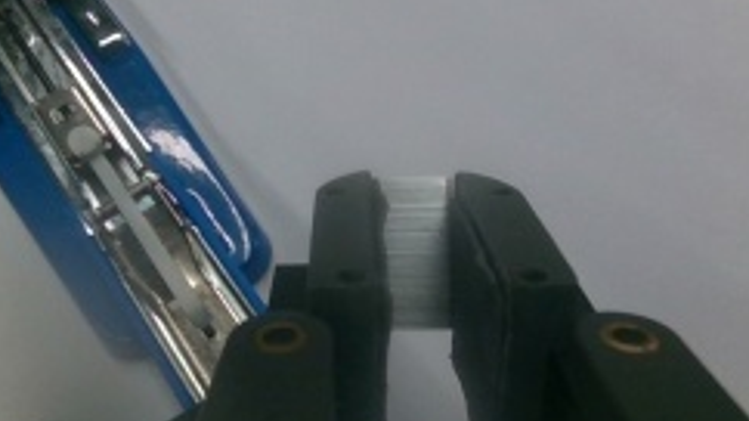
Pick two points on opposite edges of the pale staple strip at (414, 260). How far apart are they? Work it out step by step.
Physical size ≈ 2.5 cm
Edges: (414, 177), (414, 326)
Apparent size = 326 − 177 = 149 px
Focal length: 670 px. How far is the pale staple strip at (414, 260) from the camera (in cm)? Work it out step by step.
Distance = focal length × physical size / apparent size = 670 × 2.5 / 149 = 11.2 cm
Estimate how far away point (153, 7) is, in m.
0.23
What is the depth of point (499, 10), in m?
0.22
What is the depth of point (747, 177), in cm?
18.4
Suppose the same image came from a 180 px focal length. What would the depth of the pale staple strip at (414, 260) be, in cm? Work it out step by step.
Distance = focal length × physical size / apparent size = 180 × 2.5 / 149 = 3.0 cm
